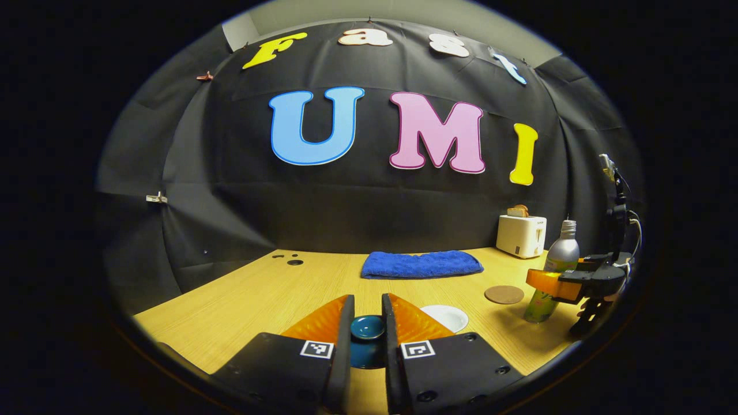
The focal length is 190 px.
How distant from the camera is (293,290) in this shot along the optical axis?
0.359 m

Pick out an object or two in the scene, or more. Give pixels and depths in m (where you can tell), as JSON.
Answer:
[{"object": "table", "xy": [242, 300], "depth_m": 0.261}, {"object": "water bottle", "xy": [564, 251]}, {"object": "blue towel", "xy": [421, 264], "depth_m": 0.512}, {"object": "coaster", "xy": [504, 295], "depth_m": 0.291}, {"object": "teacup lid", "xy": [367, 327], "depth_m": 0.099}]

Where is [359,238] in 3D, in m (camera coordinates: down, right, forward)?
(0.108, -0.048, 0.657)

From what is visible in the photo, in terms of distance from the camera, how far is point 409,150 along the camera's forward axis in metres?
0.594

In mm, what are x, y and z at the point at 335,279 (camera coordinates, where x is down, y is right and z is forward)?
(202, -98, 457)

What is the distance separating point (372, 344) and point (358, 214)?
1.831ft

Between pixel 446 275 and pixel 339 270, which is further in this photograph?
pixel 339 270

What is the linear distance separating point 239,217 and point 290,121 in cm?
43.8

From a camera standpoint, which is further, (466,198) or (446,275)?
(466,198)

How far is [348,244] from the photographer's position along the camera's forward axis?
2.170ft

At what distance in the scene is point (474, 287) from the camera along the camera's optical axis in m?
0.366

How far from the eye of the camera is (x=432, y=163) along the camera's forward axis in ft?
2.012

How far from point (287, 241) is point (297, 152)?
37.1 cm

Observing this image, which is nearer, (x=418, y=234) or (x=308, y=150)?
(x=308, y=150)

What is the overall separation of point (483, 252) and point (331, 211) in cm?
64.0

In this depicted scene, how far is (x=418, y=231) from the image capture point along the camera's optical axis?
26.04 inches

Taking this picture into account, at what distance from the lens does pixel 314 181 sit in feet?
1.939

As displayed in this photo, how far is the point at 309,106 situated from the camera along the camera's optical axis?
1.689ft
